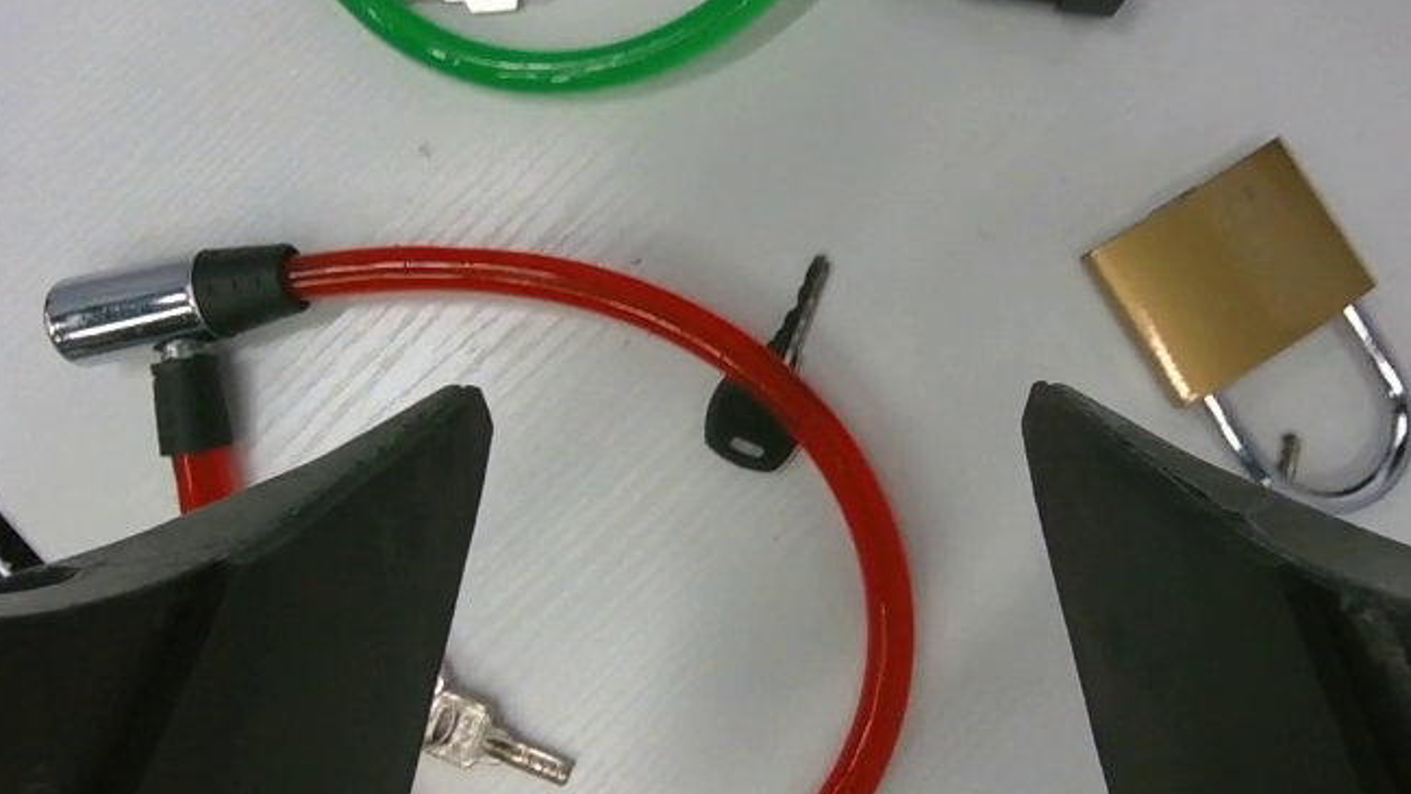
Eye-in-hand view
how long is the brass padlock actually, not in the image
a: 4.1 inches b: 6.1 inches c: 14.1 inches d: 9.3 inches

a

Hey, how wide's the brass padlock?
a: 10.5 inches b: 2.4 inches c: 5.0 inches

b

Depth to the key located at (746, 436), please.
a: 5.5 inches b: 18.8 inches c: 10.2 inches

c

